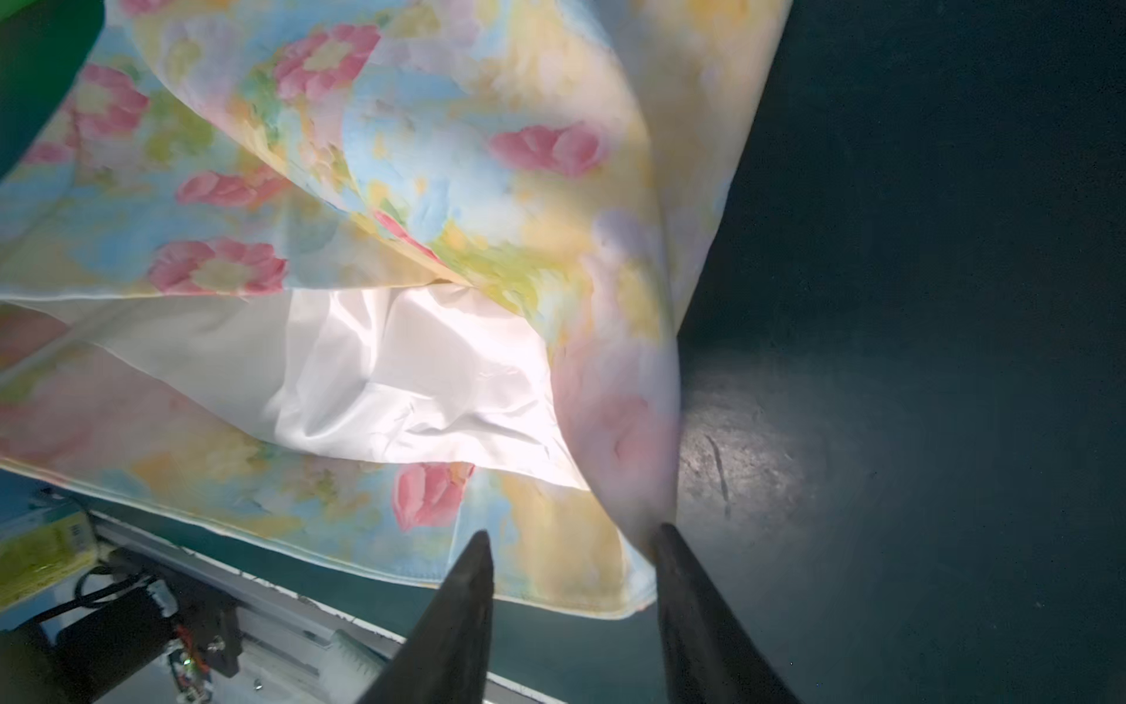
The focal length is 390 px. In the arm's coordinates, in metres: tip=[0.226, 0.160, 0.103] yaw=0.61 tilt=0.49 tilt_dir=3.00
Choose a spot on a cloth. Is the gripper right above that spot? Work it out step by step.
Cloth: at (275, 162)
Going straight down, the gripper lands at: (639, 428)
Offset right in the image ≈ -0.131 m
Offset up in the image ≈ 0.105 m
Image right, in the arm's axes = (cos(yaw), sin(yaw)) = (cos(0.61), sin(0.61)) = (0.820, 0.573)
Image up, in the arm's axes = (-sin(yaw), cos(yaw)) = (-0.573, 0.820)
Move = offset right × image right + offset up × image up = -0.131 × (0.820, 0.573) + 0.105 × (-0.573, 0.820) = (-0.168, 0.011) m
Goal = tip + move = (0.226, 0.160) + (-0.168, 0.011) = (0.058, 0.171) m
Length of the move = √((-0.168)² + 0.011²) = 0.168 m
Lined up (within 0.02 m)? 0.168 ≥ 0.02, so no
